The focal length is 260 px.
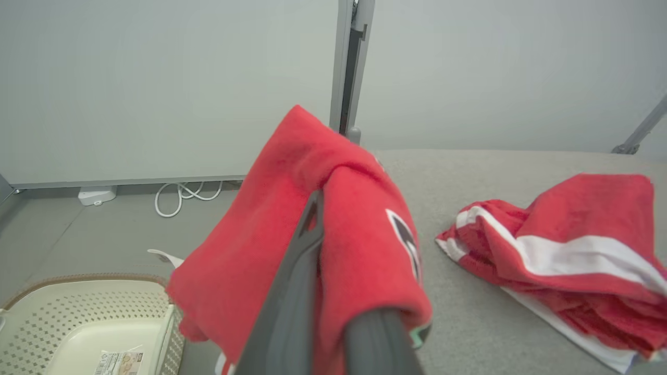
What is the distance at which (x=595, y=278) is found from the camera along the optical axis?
0.550 ft

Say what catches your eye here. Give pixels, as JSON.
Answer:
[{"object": "printed paper label", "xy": [117, 362]}]

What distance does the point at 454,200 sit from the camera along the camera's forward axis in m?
0.342

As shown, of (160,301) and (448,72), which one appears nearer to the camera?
(160,301)

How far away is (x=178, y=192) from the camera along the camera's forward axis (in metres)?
0.808

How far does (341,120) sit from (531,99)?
568 millimetres

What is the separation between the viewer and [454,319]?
226 mm

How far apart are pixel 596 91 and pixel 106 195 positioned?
1536 mm

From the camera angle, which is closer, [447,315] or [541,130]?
[447,315]

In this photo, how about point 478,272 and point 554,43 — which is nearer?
point 478,272

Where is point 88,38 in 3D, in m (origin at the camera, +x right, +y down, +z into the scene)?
(-0.500, -0.303, 0.492)

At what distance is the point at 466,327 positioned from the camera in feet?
0.724

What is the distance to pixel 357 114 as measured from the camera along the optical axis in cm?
70.7

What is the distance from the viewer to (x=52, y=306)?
0.436 metres

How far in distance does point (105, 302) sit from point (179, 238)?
235mm

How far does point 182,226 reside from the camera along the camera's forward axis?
2.357ft

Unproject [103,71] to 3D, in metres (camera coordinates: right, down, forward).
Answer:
(-0.502, -0.252, 0.538)

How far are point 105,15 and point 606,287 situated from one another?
816 mm
